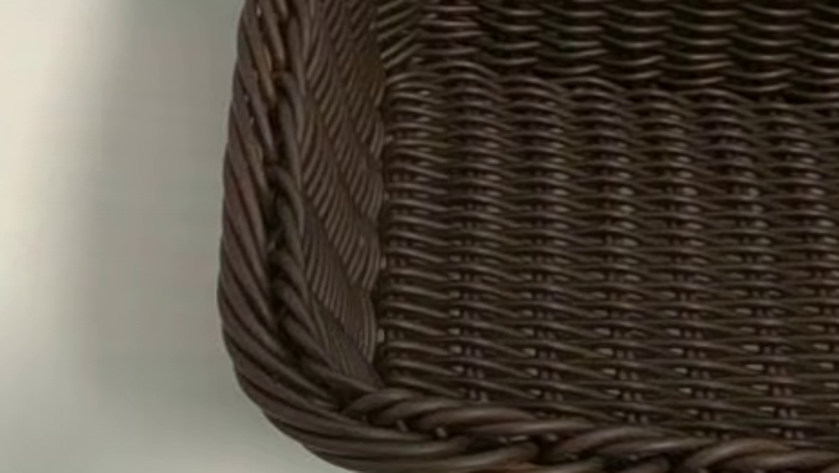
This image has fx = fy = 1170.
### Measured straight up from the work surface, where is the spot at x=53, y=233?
Its height is 0.0 centimetres.

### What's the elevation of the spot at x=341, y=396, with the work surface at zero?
Its height is 9.6 centimetres.

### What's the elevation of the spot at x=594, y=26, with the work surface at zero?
It's 3.0 centimetres up.

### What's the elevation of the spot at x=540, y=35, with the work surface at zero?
Its height is 2.4 centimetres.

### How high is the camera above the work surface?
The camera is at 29.8 centimetres.

